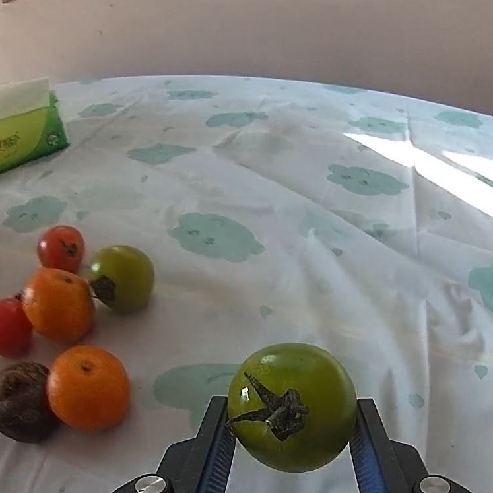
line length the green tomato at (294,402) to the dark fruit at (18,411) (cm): 13.0
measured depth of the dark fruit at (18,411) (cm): 14.5
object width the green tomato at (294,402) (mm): 35
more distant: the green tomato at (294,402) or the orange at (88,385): orange
